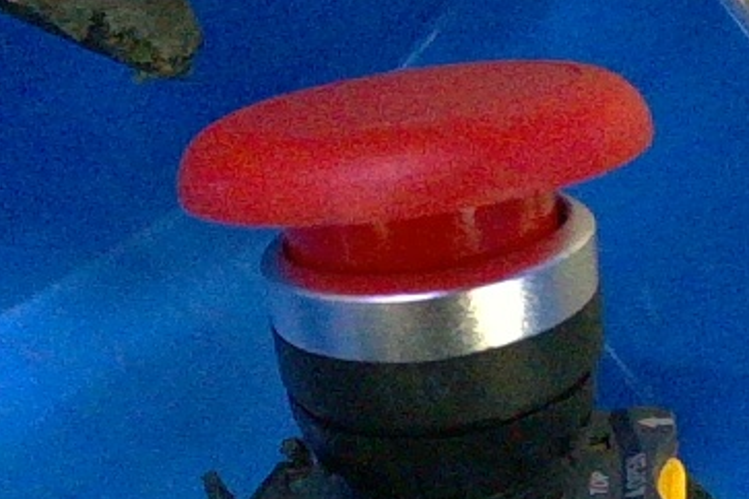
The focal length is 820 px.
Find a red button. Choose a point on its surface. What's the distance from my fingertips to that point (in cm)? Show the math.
Where the fingertips would meet: pixel (471, 489), depth ≈ 10.0 cm
Red button: pixel (417, 170), depth ≈ 6.2 cm
Forward = object depth - fingertip depth = 6.2 - 10.0 = -3.8 cm
Right of the fingertips ≈ -0.7 cm
Down from the fingertips ≈ -3.3 cm
Distance = √(forward² + right² + down²) = √((-3.8)² + (-0.7)² + (-3.3)²) = 5.1 cm
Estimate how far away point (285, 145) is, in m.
0.066
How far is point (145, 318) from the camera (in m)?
0.321
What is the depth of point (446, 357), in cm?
6.7
